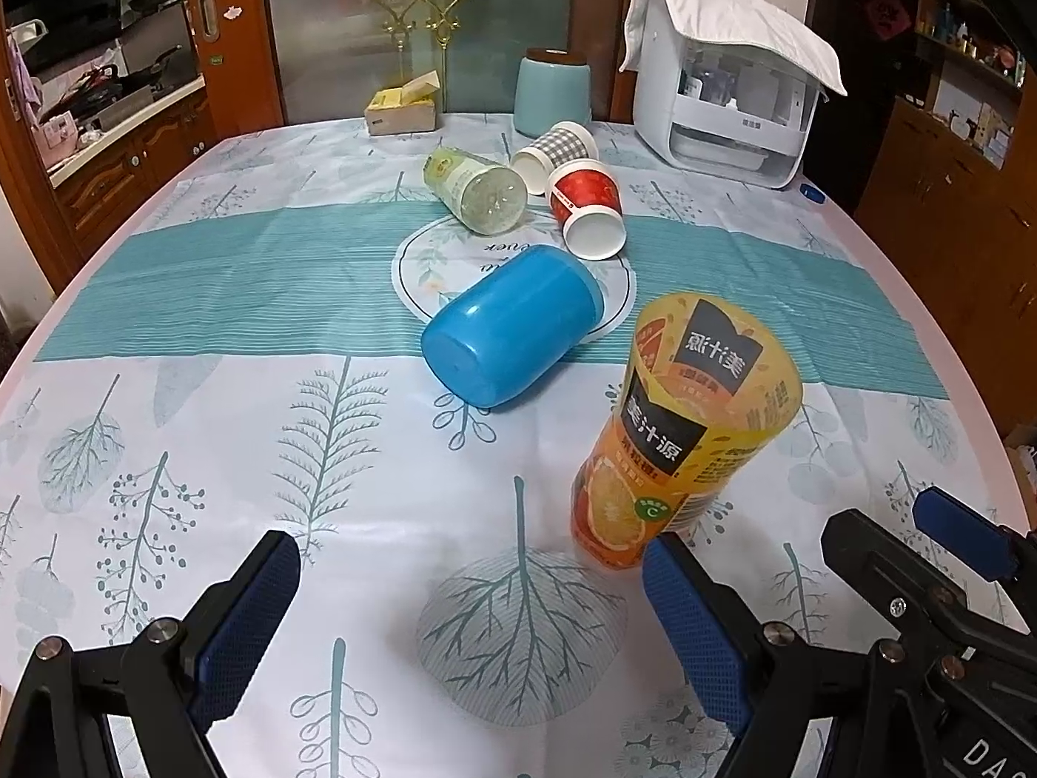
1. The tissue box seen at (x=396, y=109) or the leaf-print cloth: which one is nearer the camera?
Of the two, the tissue box seen at (x=396, y=109) and the leaf-print cloth, the one nearest the camera is the leaf-print cloth.
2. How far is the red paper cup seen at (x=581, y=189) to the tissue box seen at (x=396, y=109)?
Between the red paper cup seen at (x=581, y=189) and the tissue box seen at (x=396, y=109), the distance is 14.9 in.
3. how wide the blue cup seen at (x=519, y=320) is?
The estimated width of the blue cup seen at (x=519, y=320) is 2.5 in.
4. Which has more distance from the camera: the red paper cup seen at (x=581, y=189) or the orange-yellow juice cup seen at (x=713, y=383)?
Out of the orange-yellow juice cup seen at (x=713, y=383) and the red paper cup seen at (x=581, y=189), the one further from the camera is the red paper cup.
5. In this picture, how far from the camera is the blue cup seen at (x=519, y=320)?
The blue cup seen at (x=519, y=320) lies at roughly 9.6 in from the camera.
